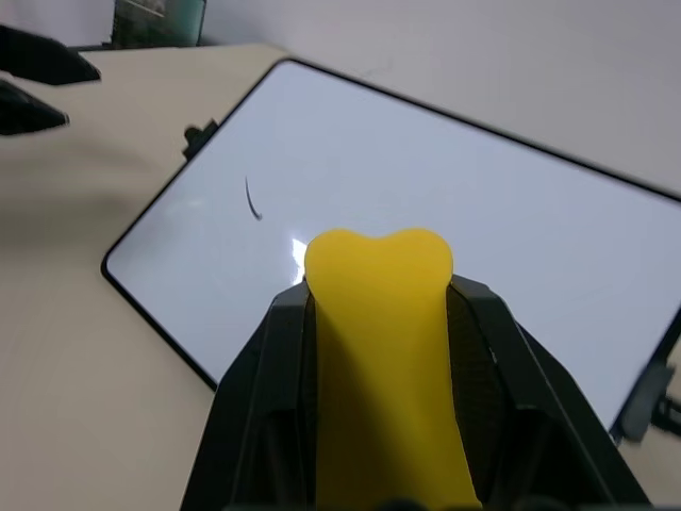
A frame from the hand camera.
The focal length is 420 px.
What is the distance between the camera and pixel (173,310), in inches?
About 9.5 inches
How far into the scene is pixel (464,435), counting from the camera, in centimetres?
About 7.7 centimetres
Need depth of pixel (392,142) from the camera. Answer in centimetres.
About 24.9 centimetres
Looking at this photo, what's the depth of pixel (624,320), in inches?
About 7.1 inches
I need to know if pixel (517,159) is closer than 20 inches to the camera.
Yes
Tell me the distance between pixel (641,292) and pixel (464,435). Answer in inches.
About 6.0 inches
